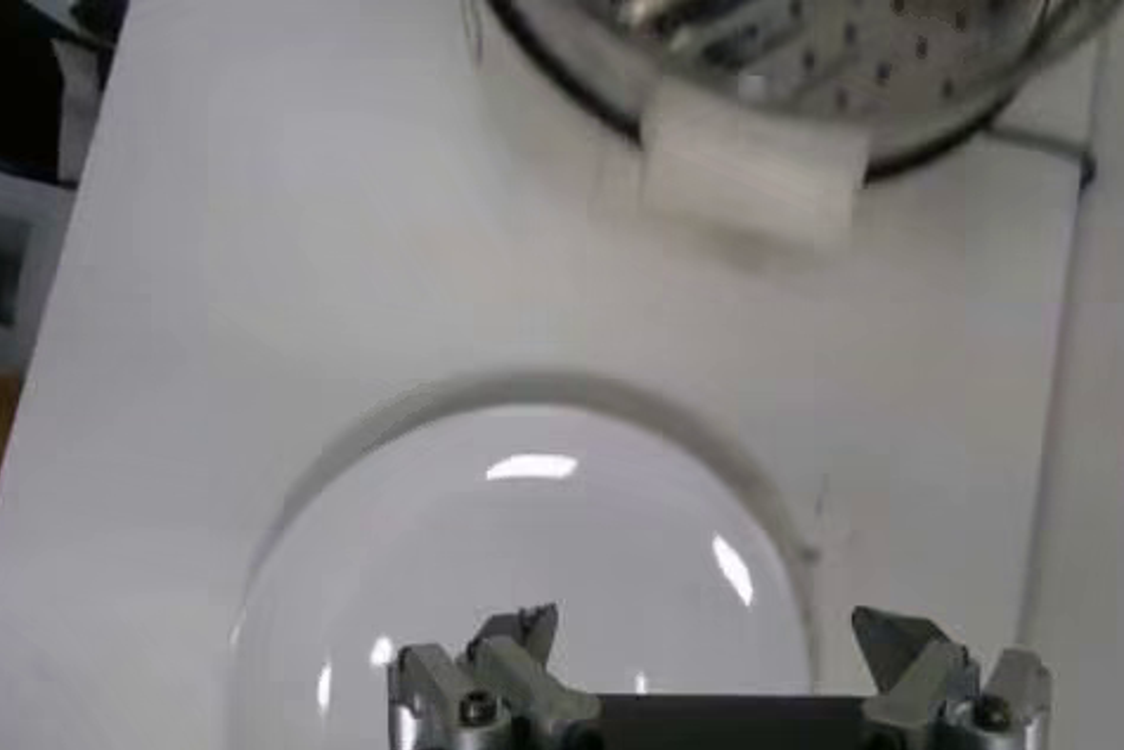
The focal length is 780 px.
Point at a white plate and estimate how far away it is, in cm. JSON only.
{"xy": [524, 507], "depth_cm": 43.8}
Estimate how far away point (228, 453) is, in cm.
42.2
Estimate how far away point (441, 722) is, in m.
0.144
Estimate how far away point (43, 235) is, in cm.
86.0
